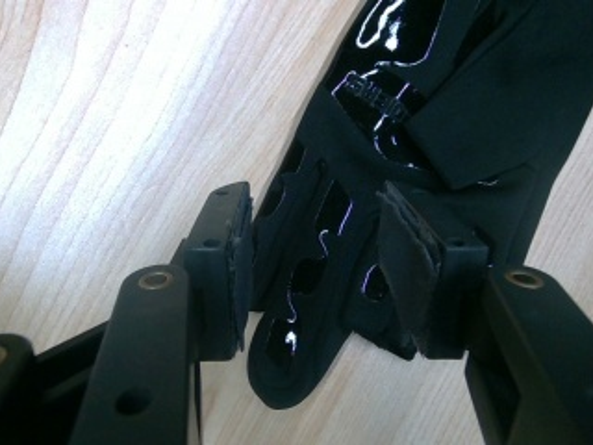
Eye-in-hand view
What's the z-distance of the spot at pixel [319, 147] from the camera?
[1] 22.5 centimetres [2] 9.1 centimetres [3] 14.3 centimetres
3
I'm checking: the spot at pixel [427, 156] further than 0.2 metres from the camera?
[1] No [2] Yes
1
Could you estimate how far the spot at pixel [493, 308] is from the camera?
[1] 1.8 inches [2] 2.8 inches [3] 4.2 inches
2
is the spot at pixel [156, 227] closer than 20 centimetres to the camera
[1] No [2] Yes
2
